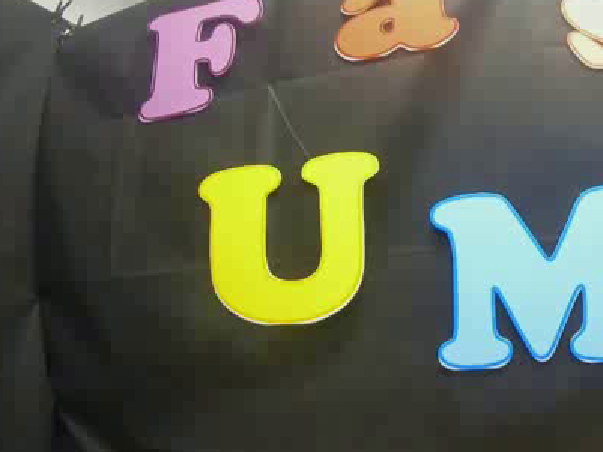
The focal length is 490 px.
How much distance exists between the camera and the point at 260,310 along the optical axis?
79.5 centimetres

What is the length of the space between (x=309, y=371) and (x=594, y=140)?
64.3cm

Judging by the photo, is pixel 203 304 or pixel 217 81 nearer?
pixel 203 304

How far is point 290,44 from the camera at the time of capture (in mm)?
893

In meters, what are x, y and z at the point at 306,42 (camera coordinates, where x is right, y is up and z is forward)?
(-0.011, 0.402, 0.886)

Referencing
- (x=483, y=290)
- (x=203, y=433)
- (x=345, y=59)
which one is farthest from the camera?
(x=345, y=59)

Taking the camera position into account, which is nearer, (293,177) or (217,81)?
(293,177)

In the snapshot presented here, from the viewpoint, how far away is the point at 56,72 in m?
1.025

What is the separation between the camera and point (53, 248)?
0.936 metres

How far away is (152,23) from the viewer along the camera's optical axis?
0.970 m

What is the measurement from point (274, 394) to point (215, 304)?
19.8 centimetres

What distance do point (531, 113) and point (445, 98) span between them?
0.145 m

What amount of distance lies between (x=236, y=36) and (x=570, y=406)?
3.222 feet

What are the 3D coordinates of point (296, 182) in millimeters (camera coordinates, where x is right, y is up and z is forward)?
(-10, 84, 826)

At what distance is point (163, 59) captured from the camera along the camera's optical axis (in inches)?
37.01

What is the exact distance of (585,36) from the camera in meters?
0.745

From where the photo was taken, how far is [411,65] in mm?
820

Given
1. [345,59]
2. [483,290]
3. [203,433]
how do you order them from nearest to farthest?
[483,290], [203,433], [345,59]

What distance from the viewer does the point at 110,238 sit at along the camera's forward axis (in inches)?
35.40

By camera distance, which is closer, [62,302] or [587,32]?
[587,32]

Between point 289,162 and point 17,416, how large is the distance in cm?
74.9

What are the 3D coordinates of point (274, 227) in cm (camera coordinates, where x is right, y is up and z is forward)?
(-4.5, -0.2, 82.1)

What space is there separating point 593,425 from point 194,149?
0.874 m
